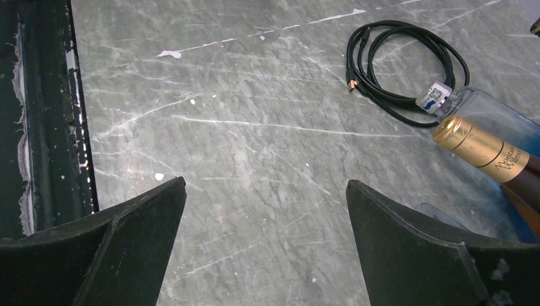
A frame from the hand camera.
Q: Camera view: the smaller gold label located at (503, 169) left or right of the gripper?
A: Right
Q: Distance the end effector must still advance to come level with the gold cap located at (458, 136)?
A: 7.0 cm
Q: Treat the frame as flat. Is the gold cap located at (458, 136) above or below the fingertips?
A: Above
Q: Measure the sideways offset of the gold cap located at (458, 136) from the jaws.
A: 15.3 cm to the right
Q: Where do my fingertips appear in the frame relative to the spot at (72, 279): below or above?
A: Above
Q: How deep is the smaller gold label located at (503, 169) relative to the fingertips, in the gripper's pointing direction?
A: 4.6 cm
